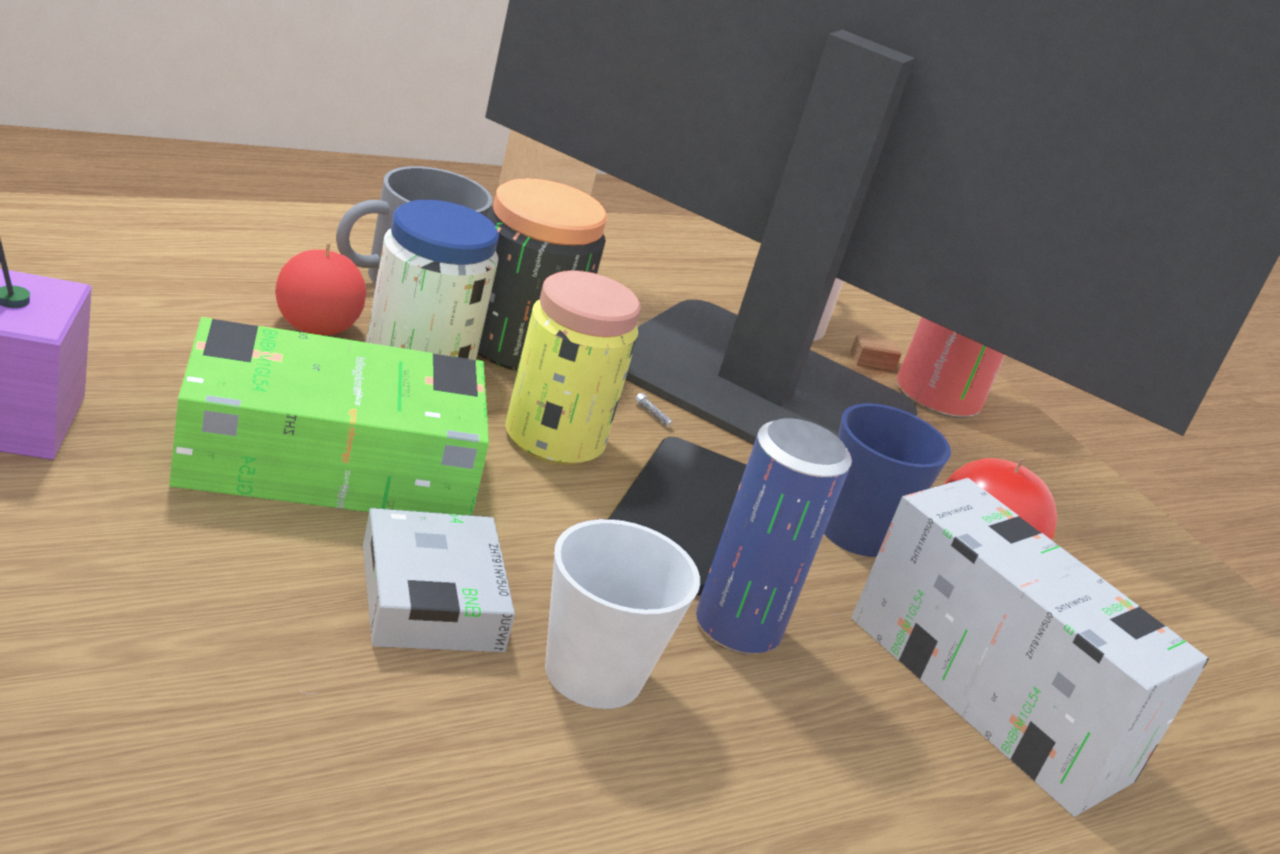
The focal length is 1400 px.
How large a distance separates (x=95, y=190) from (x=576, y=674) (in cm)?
276.8

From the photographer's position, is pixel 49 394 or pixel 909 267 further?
pixel 909 267

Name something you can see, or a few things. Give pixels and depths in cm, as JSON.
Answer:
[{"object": "box", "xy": [329, 422], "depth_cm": 79.5}, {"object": "block", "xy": [875, 353], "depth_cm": 117.2}]

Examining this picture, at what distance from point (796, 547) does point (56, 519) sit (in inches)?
15.78

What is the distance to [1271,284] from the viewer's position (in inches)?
187.08

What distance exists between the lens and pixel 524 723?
28.13 inches

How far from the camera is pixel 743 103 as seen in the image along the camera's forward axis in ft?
3.33

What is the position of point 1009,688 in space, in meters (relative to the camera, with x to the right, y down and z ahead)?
(0.206, 0.146, 0.780)

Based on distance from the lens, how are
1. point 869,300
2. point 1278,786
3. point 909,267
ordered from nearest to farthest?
point 1278,786, point 909,267, point 869,300

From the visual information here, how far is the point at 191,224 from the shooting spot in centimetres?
108.8

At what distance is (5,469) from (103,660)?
0.17 metres

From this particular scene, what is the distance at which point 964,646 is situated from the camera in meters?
0.80

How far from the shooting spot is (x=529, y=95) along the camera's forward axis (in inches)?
43.32

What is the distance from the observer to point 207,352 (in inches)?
32.32

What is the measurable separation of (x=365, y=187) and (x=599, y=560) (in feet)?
9.60

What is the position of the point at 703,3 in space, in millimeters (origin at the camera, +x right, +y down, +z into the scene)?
(46, -304, 1004)

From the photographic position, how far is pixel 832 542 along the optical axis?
36.76 inches

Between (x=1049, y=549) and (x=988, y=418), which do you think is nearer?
(x=1049, y=549)
